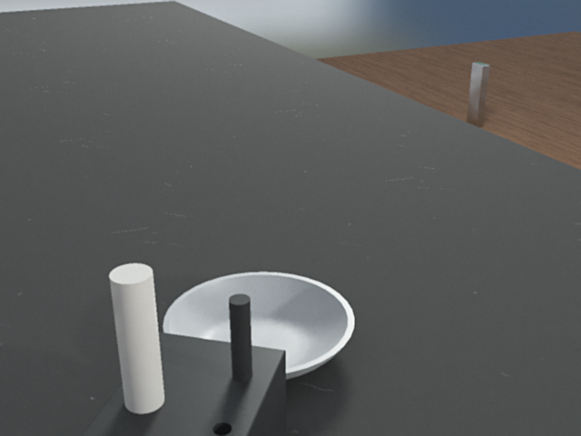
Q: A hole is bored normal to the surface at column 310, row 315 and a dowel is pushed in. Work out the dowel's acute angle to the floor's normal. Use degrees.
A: 34 deg
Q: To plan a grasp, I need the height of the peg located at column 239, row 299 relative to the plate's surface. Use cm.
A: 3.6 cm
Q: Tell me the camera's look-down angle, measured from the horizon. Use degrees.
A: 24 deg
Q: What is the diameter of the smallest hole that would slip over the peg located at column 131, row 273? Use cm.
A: 1.5 cm
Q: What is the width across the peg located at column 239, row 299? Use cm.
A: 0.8 cm
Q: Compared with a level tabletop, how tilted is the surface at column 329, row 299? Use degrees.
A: 56 deg
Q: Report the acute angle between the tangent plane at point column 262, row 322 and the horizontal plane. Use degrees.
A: 0 deg
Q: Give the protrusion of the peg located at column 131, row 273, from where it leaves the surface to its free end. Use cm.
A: 5.6 cm
